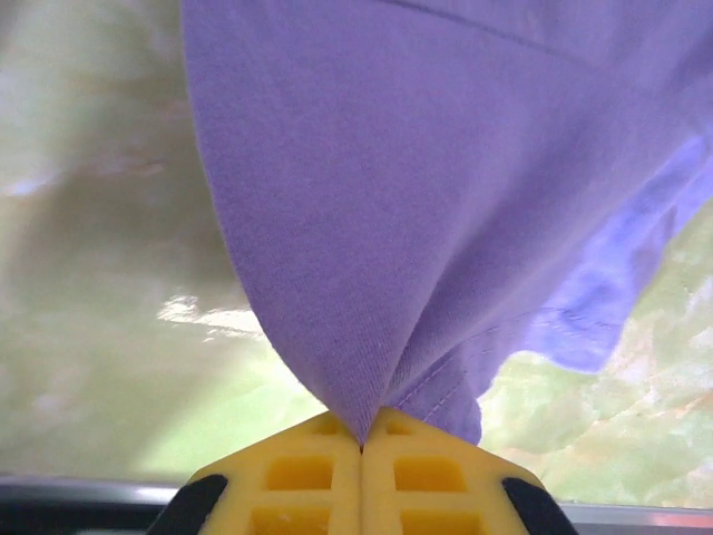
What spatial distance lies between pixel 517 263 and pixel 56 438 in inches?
6.74

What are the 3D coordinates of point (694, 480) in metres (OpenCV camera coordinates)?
(0.174, 0.110, 0.223)

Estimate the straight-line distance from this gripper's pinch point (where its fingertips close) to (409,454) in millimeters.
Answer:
26

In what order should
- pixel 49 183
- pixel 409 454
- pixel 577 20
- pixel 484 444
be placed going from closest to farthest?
1. pixel 409 454
2. pixel 49 183
3. pixel 577 20
4. pixel 484 444

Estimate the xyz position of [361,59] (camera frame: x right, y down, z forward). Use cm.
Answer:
(0.2, -6.5, 13.7)

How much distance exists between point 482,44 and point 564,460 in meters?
0.18

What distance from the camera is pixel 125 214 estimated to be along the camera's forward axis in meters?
0.13

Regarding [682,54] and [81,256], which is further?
[682,54]

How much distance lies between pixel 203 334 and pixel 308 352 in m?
0.07

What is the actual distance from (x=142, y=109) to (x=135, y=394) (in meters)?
0.09

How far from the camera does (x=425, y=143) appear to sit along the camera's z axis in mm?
146

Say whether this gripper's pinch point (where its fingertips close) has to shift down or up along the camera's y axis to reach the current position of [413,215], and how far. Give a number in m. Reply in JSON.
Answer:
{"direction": "up", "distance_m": 0.047}

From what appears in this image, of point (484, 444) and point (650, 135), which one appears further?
point (484, 444)

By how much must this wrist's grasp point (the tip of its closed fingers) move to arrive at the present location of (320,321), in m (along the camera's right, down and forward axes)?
(-0.009, -0.017, 0.006)

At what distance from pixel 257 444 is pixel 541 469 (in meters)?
0.17

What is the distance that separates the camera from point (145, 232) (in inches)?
5.39

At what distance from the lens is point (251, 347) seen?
0.507 feet

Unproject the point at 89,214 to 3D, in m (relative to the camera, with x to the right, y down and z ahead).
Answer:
(-0.081, -0.016, 0.132)

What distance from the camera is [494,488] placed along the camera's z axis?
2.38 inches

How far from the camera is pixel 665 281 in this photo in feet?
0.61

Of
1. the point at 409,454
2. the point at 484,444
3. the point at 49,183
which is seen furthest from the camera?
the point at 484,444

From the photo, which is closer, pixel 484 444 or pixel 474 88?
pixel 474 88

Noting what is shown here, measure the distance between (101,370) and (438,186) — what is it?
129mm

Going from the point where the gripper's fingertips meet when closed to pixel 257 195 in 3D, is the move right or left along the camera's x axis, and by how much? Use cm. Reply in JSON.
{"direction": "left", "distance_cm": 3.1}

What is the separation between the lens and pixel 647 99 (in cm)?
15.9

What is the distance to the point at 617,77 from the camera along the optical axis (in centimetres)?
15.6

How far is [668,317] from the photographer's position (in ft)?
0.62
